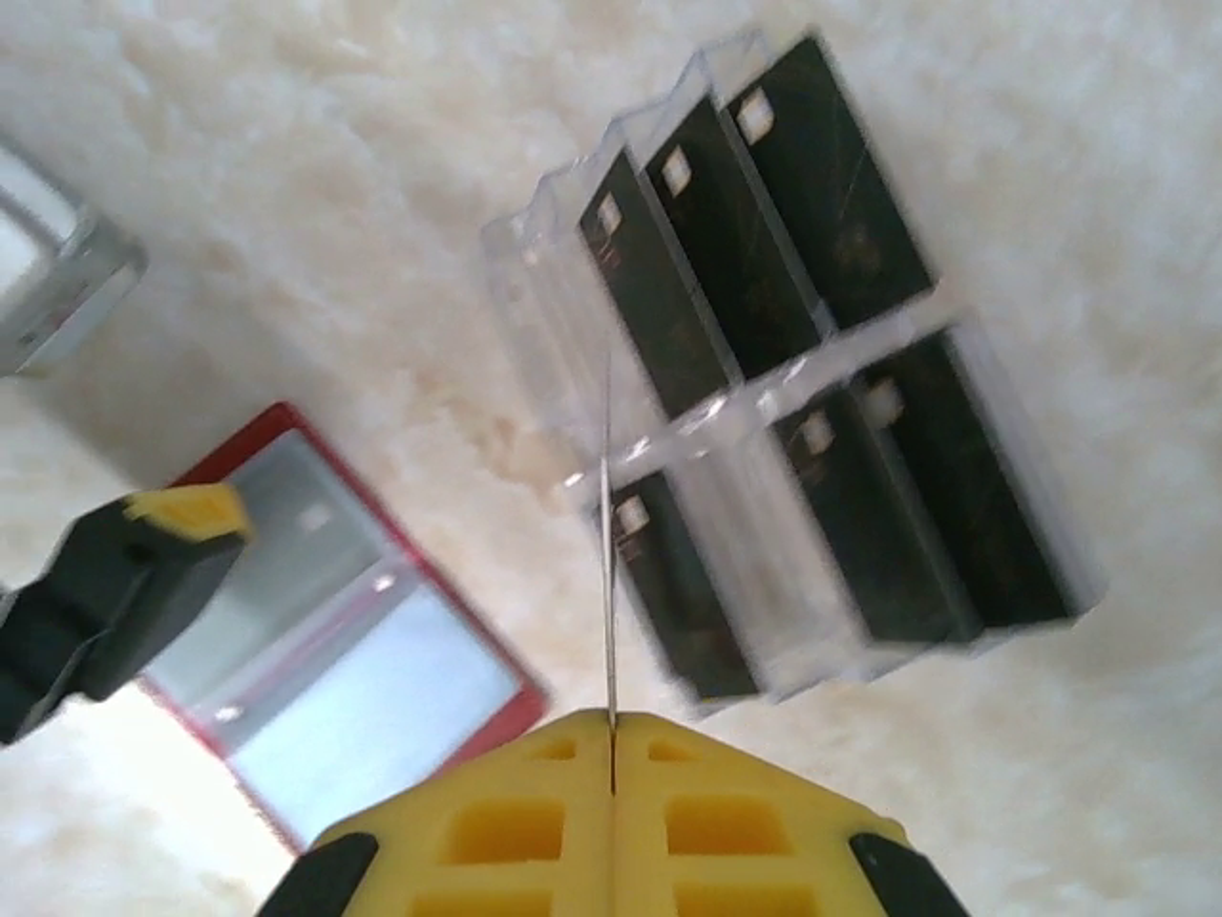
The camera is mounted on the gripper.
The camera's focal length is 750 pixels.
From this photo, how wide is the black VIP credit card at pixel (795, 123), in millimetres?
about 31 mm
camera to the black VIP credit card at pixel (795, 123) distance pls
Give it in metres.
about 0.23 m
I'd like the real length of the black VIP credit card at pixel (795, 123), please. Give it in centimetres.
about 8 cm
